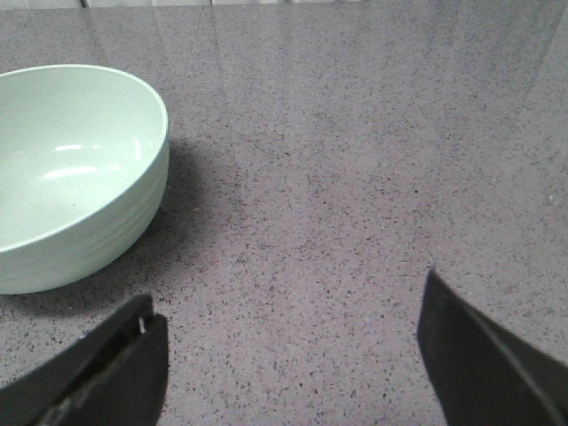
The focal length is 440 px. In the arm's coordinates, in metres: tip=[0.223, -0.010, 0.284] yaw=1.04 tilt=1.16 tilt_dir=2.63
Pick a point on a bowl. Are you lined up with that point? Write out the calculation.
Bowl: pixel (71, 169)
Going straight down, the gripper lands: below the image
Offset right in the image: about -0.198 m
Offset up in the image: about 0.241 m
Image right, in the arm's axes = (cos(yaw), sin(yaw)) = (cos(1.04), sin(1.04)) = (0.506, 0.862)
Image up, in the arm's axes = (-sin(yaw), cos(yaw)) = (-0.862, 0.506)
Move = offset right * image right + offset up * image up = -0.198 * (0.506, 0.862) + 0.241 * (-0.862, 0.506) = (-0.308, -0.049) m
Target = tip + move = (0.223, -0.010) + (-0.308, -0.049) = (-0.085, -0.059) m
Distance to move = sqrt((-0.308)^2 + (-0.049)^2) = 0.312 m
Lined up (within 0.02 m)? 0.312 >= 0.02, so no
